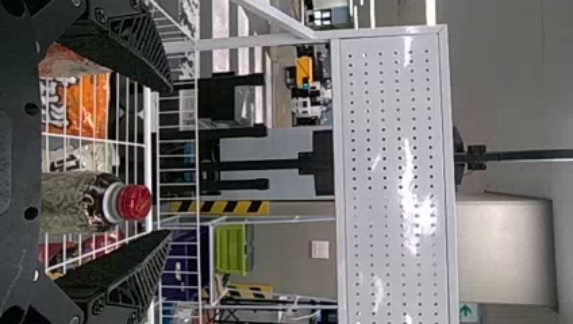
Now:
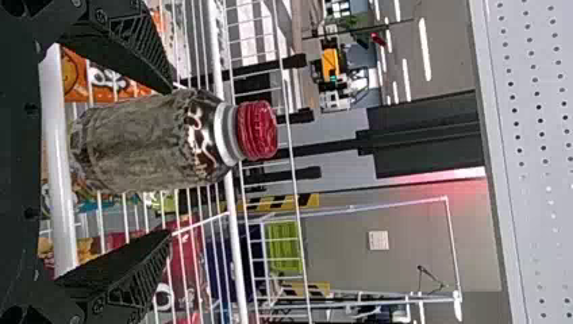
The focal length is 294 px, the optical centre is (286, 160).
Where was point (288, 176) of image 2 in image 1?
[240, 185]
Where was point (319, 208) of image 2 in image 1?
[267, 216]
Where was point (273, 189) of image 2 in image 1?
[227, 194]
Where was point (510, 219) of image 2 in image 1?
[344, 255]
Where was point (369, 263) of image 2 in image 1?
[310, 270]
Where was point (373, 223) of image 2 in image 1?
[317, 233]
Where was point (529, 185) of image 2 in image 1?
[359, 232]
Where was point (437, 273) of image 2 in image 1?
hidden
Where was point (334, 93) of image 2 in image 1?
[306, 100]
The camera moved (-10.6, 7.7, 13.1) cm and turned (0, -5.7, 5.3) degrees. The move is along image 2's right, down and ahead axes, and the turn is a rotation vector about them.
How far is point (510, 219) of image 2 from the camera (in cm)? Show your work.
In image 1: (344, 255)
Lens distortion: small
With the camera's turn undone = (344, 255) rotated by (0, 5.7, -5.3) degrees = (384, 250)
Disparity in x = 384 − 510 = -126 px
Pixels from centre = 384 − 286 = 98 px
Depth = (focal length × move right − pixels from centre × move ahead) / disparity = (294 × (-10.6) − 98 × 13.1) / (-126) = (-3116.4 − 1283.8) / (-126) = -4400.2 / (-126) = 34.9 cm
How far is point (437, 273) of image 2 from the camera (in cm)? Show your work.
In image 1: hidden, so can't triangulate
Depth ≈ 181.9 cm
